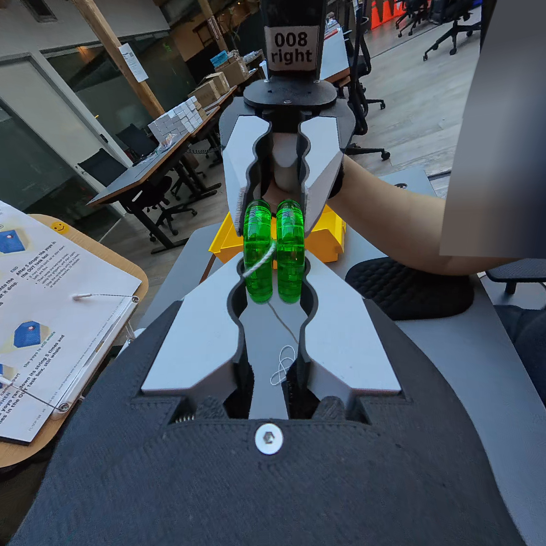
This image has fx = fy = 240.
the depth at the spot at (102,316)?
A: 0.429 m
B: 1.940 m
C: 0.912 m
A
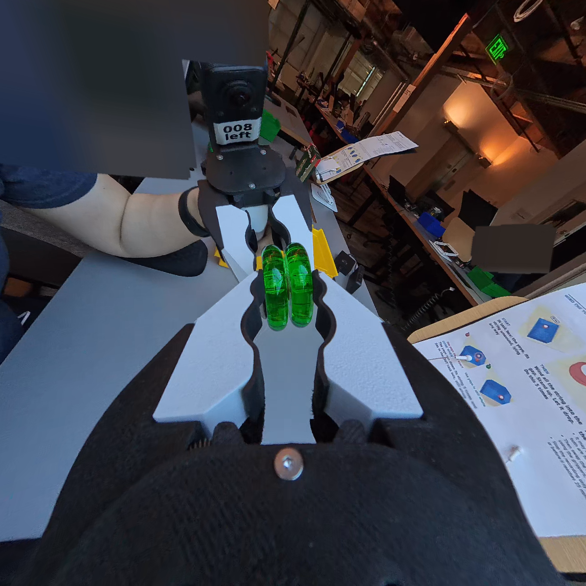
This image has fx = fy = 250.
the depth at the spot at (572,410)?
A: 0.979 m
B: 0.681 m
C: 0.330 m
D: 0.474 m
C
